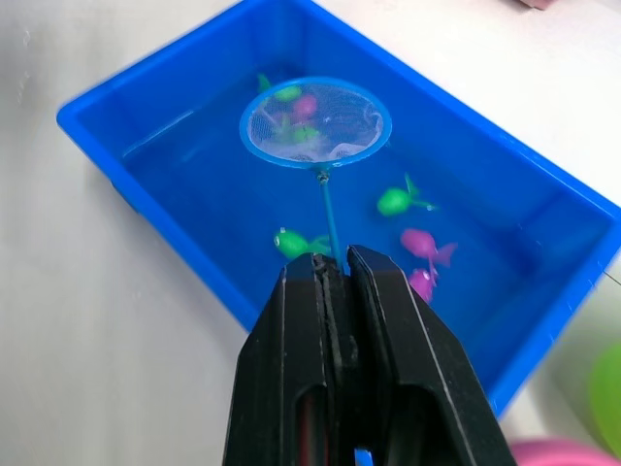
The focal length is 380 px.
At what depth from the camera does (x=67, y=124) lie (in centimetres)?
23.2

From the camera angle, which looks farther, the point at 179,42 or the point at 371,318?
the point at 179,42

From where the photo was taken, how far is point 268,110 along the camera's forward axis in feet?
0.65

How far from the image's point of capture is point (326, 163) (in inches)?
7.00

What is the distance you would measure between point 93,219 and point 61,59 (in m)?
0.20

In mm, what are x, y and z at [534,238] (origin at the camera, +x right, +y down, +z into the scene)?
(143, 5, 242)

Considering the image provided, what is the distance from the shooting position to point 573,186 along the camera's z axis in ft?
0.69

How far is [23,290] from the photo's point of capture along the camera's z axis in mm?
274

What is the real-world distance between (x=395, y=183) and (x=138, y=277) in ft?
0.65

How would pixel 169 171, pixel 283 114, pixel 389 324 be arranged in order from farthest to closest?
pixel 169 171 → pixel 283 114 → pixel 389 324

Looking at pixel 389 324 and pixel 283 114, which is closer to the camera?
pixel 389 324

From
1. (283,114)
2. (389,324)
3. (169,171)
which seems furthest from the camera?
(169,171)

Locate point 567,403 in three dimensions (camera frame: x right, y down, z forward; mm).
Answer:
(152, 103, 223)

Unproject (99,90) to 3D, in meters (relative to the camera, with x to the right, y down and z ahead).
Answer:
(-0.136, -0.090, 0.240)

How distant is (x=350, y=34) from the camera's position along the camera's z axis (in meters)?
0.26

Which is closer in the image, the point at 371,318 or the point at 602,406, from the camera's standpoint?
the point at 371,318

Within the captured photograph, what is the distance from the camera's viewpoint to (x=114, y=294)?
27.3 cm

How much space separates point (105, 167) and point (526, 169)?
24.8 centimetres

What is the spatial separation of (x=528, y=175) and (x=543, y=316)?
8.5cm

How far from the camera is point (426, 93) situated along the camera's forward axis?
0.770ft

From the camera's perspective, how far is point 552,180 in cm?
21.3

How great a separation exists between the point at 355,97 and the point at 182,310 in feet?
0.60
